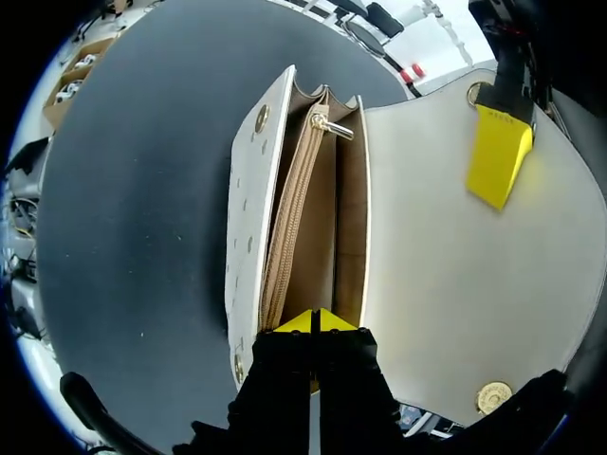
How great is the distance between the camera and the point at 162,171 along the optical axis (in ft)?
0.45

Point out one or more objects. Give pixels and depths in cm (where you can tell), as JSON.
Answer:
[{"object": "bag", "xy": [251, 209]}, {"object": "zipper", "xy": [289, 218], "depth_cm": 8.5}]

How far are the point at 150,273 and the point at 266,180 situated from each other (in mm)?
144

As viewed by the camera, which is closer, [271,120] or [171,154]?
[271,120]

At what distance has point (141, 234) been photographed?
127 mm

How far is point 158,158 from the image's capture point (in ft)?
0.44

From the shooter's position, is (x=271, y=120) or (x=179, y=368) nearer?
(x=271, y=120)

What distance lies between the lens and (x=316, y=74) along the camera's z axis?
0.829 feet

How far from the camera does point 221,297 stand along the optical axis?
0.17 meters

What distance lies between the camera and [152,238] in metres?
0.13

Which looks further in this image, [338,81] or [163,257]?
[338,81]

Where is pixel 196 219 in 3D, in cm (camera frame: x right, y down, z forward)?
(-10.7, -1.4, 15.9)

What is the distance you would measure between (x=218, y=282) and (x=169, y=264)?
5.0 cm

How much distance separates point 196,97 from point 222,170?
0.10 m

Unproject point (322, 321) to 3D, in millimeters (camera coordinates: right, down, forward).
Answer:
(4, 41, 89)

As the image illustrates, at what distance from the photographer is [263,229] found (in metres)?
0.08

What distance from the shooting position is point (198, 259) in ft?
0.52

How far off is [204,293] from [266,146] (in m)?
0.14
